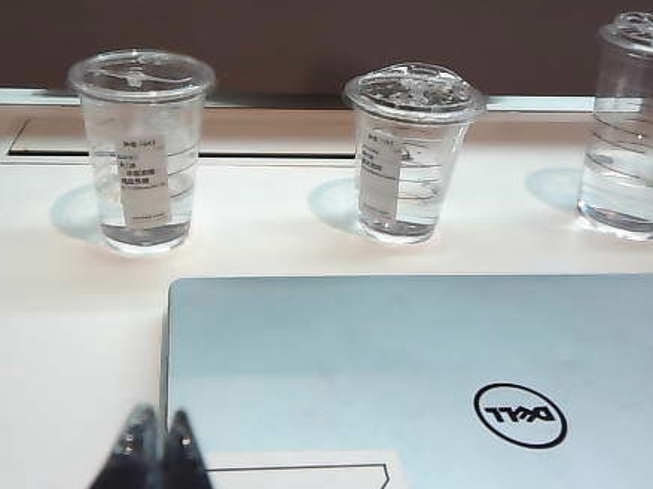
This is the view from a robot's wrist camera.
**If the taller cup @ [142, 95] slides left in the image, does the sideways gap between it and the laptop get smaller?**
no

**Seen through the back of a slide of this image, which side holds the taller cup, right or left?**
right

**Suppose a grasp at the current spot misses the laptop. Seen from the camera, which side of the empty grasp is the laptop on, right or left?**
right

